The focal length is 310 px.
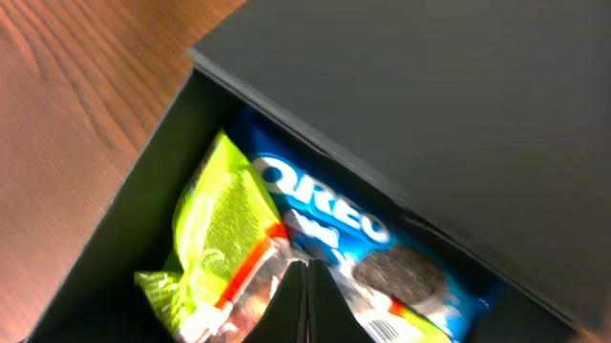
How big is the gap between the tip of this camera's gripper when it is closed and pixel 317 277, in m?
0.017

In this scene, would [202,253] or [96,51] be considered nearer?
[202,253]

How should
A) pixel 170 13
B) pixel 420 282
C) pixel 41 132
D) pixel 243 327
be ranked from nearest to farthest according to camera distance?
pixel 420 282
pixel 243 327
pixel 170 13
pixel 41 132

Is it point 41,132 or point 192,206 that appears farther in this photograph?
point 41,132

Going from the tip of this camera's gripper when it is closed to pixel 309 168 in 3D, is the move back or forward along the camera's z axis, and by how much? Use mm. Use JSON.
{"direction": "forward", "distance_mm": 82}

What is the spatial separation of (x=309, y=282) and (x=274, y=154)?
0.110 m

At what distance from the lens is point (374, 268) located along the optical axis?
0.162m

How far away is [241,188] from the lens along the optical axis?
17.5 cm

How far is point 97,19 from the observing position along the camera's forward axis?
25.0 cm

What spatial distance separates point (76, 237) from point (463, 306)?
0.936 feet

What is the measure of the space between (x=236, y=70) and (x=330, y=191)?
0.264ft

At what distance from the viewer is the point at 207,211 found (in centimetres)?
17.7

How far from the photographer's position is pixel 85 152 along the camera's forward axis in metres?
0.252

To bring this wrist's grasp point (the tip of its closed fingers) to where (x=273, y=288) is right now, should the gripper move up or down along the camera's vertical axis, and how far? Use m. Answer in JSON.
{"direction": "down", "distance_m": 0.032}

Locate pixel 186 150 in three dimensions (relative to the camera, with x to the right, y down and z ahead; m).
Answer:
(-0.066, -0.011, 0.175)

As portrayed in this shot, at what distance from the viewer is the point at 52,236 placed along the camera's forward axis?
258 mm

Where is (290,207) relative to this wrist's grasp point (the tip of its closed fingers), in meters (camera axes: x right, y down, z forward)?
(-0.007, -0.014, 0.080)

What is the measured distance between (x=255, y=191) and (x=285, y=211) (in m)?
0.021

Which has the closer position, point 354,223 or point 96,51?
point 354,223

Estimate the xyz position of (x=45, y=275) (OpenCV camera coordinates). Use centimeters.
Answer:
(-21.8, 9.0, 25.9)

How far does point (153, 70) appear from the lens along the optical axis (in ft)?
0.786

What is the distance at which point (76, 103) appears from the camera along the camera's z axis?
0.253 metres

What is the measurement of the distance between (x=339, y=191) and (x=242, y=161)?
5.8 centimetres

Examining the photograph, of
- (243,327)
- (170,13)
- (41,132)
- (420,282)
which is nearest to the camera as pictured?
(420,282)

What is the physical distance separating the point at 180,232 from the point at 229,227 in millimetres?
34

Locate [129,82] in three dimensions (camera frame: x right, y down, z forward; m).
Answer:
(-0.137, -0.070, 0.244)

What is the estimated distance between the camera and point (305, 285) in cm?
7.7
